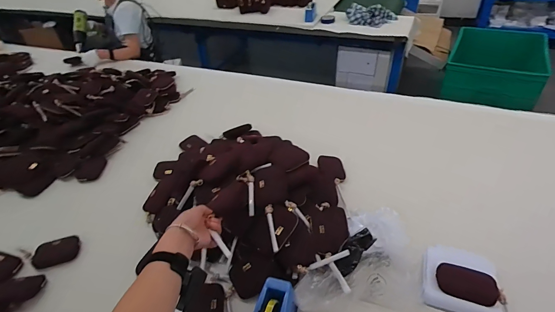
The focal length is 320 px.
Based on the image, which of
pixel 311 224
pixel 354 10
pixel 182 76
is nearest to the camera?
pixel 311 224

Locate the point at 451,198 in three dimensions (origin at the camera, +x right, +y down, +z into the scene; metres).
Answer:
(0.604, 0.147, 1.102)

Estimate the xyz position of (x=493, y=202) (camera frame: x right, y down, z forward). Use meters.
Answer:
(0.692, 0.150, 1.016)

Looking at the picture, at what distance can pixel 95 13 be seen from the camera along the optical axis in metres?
2.05

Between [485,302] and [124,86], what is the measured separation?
155.1cm

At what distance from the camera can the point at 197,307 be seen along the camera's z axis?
706 mm

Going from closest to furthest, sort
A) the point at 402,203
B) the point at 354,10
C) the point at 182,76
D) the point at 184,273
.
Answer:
the point at 184,273
the point at 402,203
the point at 182,76
the point at 354,10

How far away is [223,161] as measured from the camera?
877 millimetres

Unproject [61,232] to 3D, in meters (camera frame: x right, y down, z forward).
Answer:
(-0.703, 0.251, 1.023)

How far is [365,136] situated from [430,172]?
0.891 feet

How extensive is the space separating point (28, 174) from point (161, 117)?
0.52 meters

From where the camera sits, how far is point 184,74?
169.0cm

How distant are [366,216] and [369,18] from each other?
207.8 cm

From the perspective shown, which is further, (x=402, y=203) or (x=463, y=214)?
(x=402, y=203)

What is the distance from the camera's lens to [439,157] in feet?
3.82

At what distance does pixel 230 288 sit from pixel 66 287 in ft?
1.46

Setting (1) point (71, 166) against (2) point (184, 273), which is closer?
(2) point (184, 273)

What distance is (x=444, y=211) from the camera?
3.635 ft

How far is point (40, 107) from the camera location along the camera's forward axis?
1.30 metres

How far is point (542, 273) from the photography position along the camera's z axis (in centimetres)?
84.5

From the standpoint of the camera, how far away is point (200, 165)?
0.88 metres

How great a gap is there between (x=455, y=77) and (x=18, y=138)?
8.997ft
